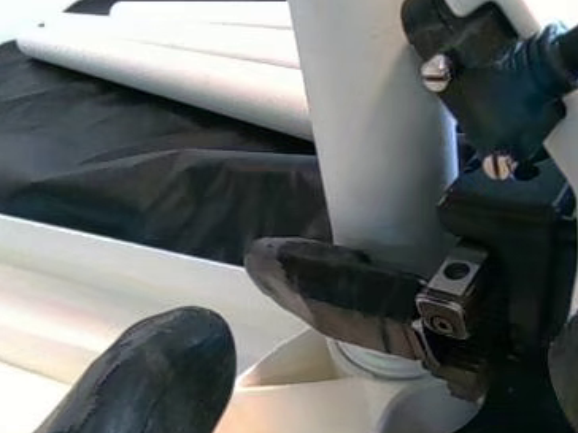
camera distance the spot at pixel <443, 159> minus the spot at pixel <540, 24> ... 0.051 m.
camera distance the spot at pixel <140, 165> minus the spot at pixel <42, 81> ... -0.145 m.
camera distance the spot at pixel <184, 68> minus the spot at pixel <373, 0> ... 0.254 m.
